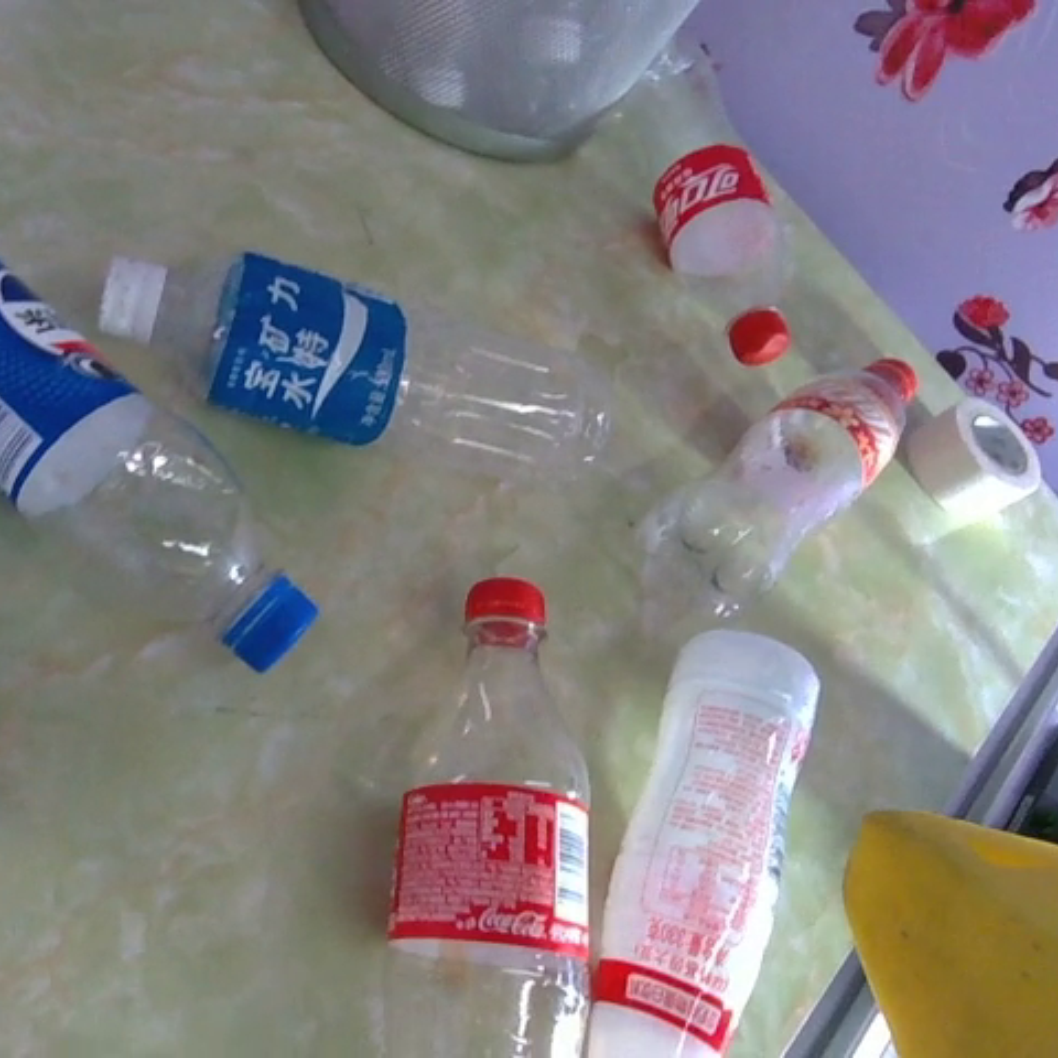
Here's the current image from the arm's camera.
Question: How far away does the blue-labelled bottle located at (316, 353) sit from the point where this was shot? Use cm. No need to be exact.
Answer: about 32 centimetres

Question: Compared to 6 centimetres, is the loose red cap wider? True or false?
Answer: false

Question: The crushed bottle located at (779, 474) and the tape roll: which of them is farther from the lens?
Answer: the tape roll

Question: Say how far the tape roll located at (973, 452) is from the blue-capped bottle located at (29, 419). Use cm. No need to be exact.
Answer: about 51 centimetres

